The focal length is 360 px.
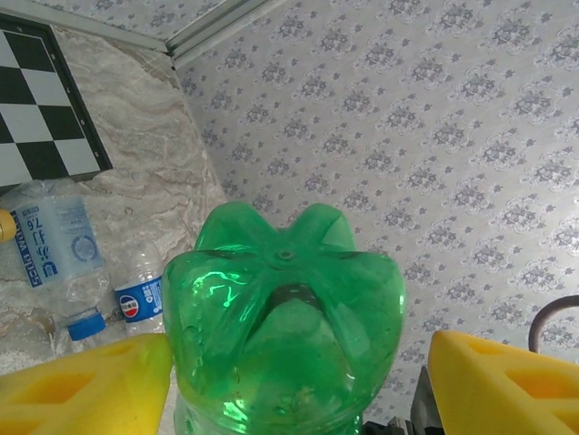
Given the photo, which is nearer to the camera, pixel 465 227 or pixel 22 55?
pixel 22 55

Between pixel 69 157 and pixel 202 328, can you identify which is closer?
pixel 202 328

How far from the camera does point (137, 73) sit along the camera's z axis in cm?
59.0

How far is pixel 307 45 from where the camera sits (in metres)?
0.658

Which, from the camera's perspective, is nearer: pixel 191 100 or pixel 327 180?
pixel 327 180

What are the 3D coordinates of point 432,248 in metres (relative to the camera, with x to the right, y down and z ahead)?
(0.270, 0.059, 0.670)

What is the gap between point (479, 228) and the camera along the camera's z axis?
0.632 m

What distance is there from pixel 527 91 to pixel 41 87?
0.674 metres

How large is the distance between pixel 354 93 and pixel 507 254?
40.0 cm

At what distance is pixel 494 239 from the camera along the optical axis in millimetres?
628

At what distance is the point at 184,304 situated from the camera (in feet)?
0.311

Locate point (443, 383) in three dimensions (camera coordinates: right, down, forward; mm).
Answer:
(37, 40, 84)

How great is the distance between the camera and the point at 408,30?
595 mm

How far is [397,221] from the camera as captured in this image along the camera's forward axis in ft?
2.233

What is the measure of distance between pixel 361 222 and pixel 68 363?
2.165 feet

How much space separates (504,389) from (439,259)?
659 millimetres

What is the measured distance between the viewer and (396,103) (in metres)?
0.630

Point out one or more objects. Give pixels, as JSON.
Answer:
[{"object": "larger clear bottle", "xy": [53, 258]}, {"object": "smaller clear bottle", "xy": [144, 294]}]
